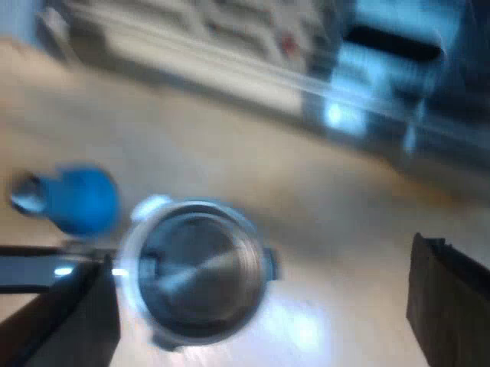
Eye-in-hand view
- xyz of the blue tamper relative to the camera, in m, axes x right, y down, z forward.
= (-0.111, 0.006, 0.306)
